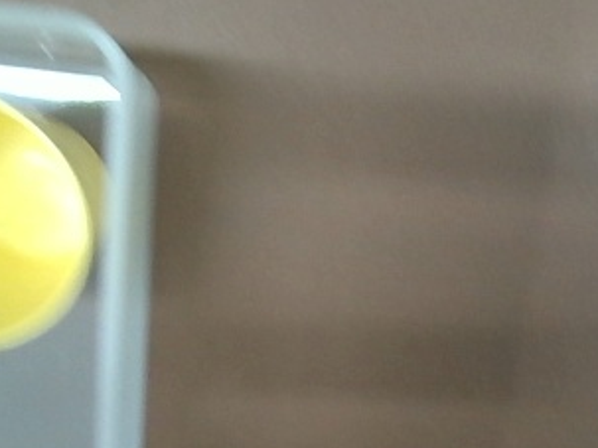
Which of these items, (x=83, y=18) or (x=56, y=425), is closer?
(x=83, y=18)

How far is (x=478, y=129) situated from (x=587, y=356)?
0.114m

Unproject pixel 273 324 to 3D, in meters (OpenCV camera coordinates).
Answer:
(-0.010, 0.043, 0.327)

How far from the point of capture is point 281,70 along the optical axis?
312 mm

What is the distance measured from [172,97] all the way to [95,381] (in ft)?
0.401

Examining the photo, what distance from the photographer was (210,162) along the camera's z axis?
1.042ft

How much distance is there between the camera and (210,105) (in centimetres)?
31.5

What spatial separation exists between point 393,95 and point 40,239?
150 mm

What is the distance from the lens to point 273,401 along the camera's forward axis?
332 mm

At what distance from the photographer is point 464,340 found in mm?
328

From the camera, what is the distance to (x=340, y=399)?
332 mm

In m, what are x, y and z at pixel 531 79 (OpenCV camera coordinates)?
(0.096, -0.059, 0.313)

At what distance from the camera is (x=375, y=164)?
317mm

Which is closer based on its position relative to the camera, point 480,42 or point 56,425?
point 480,42

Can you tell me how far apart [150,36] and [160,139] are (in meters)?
0.038

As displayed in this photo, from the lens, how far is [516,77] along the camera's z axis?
31.2 centimetres

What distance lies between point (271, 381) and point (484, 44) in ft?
0.545

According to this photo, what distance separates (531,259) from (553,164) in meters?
0.041

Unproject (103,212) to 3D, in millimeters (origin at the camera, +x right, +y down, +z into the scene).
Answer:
(-72, -3, 301)

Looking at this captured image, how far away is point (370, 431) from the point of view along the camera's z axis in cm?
33.4
